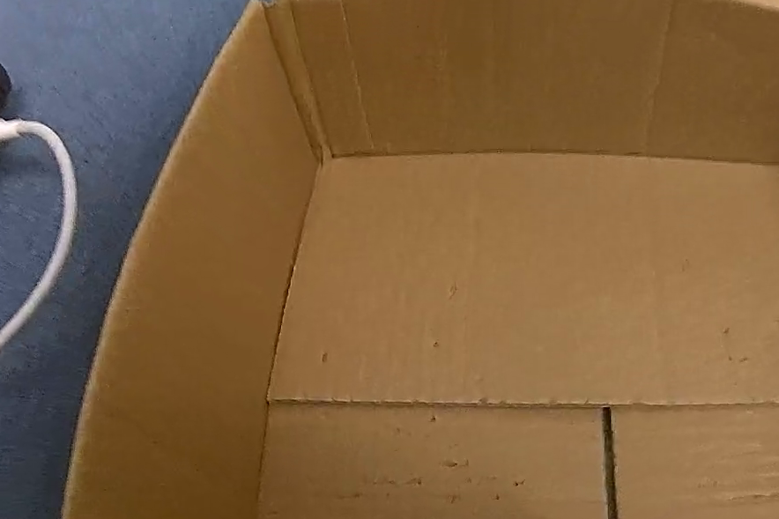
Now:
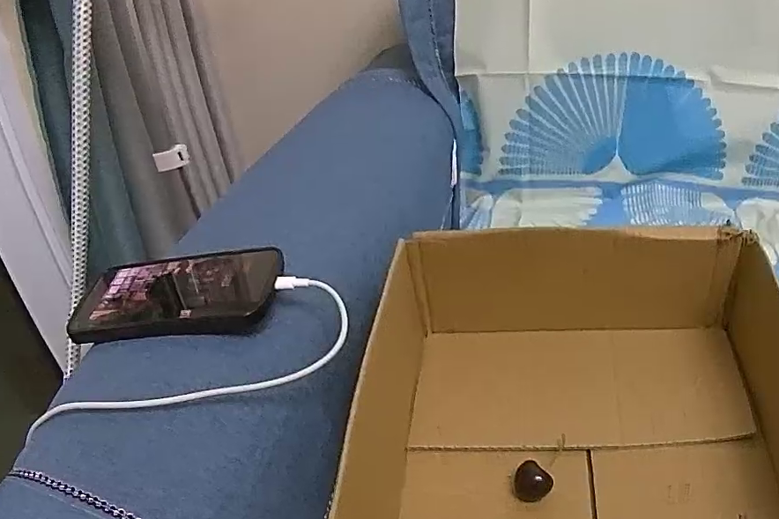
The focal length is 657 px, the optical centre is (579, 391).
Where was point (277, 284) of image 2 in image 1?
out of view
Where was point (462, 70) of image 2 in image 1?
out of view
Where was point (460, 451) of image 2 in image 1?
[364, 406]
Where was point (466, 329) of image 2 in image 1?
[390, 151]
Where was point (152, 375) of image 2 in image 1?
out of view
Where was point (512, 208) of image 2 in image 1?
out of view
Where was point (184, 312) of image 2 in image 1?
out of view
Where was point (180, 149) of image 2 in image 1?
out of view
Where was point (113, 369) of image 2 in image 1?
out of view
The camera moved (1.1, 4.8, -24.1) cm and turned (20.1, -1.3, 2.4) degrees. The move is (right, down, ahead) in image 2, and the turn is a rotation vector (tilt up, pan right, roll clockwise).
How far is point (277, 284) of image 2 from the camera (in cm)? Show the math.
Match in image 1: out of view, so can't triangulate
Estimated depth: about 38.3 cm
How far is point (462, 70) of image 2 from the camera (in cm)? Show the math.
Match in image 1: out of view, so can't triangulate
Estimated depth: about 68.8 cm
